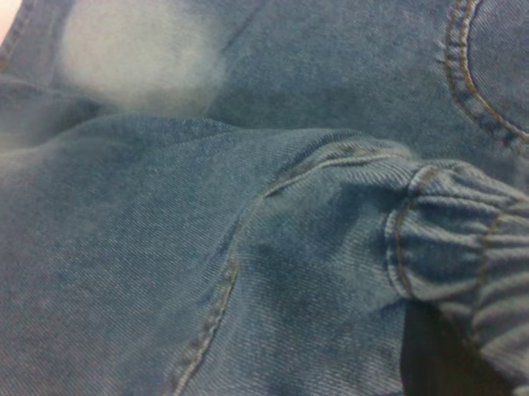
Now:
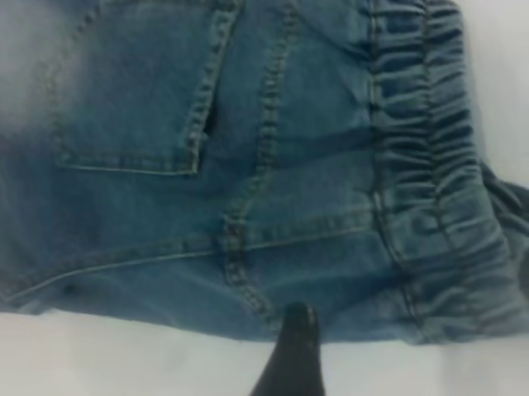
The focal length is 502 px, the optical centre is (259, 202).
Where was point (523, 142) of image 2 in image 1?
out of view
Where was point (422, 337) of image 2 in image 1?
out of view
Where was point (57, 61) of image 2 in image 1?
out of view
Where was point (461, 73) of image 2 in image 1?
out of view
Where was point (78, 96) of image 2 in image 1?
out of view
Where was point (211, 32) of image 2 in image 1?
out of view
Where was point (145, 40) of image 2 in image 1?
out of view
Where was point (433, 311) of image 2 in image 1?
out of view
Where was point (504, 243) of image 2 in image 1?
out of view
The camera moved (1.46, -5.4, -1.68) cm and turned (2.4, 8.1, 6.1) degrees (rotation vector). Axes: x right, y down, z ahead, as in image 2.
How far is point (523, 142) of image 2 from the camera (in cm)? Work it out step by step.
Match in image 1: out of view, so can't triangulate
Depth by eye ≈ 23.5 cm
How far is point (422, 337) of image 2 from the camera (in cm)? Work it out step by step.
Match in image 1: out of view, so can't triangulate
Depth by eye ≈ 21.2 cm
